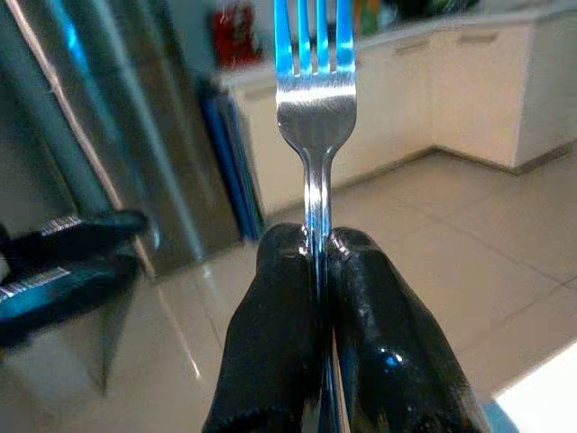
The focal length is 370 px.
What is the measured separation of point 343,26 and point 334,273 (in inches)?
3.20

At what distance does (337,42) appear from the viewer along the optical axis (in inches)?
4.50

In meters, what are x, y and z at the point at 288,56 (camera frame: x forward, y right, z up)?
(0.117, -0.001, 0.051)

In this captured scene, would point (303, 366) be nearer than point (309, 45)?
Yes

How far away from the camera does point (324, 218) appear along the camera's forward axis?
9.8 cm

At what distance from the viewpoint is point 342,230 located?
90 millimetres

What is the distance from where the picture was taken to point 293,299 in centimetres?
6.6

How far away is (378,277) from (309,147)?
0.167 feet

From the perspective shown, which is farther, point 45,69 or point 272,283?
point 45,69

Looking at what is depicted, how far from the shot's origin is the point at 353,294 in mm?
69

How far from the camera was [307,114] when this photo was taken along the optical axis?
0.110 metres

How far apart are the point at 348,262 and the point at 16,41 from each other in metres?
1.223

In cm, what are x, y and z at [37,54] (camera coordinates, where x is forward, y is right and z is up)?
(96.9, -67.6, 42.6)

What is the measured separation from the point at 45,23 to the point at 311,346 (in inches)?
47.59

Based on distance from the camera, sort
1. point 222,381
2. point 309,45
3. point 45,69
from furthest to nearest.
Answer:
point 45,69, point 309,45, point 222,381

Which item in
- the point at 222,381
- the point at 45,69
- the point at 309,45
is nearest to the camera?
the point at 222,381

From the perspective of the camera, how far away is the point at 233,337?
0.205 ft

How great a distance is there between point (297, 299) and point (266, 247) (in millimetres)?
25

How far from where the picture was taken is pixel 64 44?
0.972 metres

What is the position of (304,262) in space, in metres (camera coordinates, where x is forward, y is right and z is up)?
(0.078, 0.003, -0.010)

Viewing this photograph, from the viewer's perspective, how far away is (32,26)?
0.941 m
